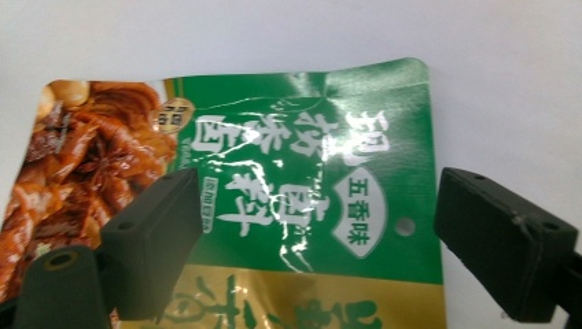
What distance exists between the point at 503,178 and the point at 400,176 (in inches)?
2.15

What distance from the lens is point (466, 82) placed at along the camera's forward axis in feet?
0.529

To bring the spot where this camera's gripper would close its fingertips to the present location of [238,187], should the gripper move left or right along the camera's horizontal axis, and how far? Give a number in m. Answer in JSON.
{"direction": "left", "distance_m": 0.035}

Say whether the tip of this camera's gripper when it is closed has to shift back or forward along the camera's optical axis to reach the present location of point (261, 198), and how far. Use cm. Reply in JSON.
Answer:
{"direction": "forward", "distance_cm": 3.2}

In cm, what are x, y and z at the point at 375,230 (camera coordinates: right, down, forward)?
(3.8, 3.0, 13.3)

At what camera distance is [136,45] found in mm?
197

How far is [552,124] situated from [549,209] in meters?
0.044

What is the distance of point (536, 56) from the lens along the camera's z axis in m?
0.160

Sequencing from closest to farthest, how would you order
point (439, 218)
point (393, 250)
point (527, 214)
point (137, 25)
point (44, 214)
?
point (527, 214) → point (439, 218) → point (393, 250) → point (44, 214) → point (137, 25)

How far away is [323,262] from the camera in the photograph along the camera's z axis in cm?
13.4

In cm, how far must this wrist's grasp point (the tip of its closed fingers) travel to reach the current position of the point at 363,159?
4.1

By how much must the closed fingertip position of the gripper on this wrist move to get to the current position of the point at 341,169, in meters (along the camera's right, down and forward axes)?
(0.016, -0.004, 0.032)

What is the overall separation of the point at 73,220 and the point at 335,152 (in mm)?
139

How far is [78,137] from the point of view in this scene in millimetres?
170

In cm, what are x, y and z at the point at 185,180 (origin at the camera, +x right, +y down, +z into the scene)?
(-3.1, 0.5, 8.8)

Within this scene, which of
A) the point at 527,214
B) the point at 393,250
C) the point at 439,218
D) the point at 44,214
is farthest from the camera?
the point at 44,214

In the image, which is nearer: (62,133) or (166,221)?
(166,221)

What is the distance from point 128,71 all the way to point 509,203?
210 millimetres

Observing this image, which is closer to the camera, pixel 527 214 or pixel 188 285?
pixel 527 214

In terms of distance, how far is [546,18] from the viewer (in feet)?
0.544

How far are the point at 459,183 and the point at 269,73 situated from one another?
4.97 inches

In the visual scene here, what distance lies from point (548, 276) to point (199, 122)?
0.494 feet

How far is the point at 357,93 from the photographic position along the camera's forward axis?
6.03 inches

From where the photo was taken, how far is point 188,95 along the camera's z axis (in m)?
0.169

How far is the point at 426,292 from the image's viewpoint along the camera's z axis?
0.121m

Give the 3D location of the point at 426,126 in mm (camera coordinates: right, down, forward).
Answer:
(63, -17, 139)
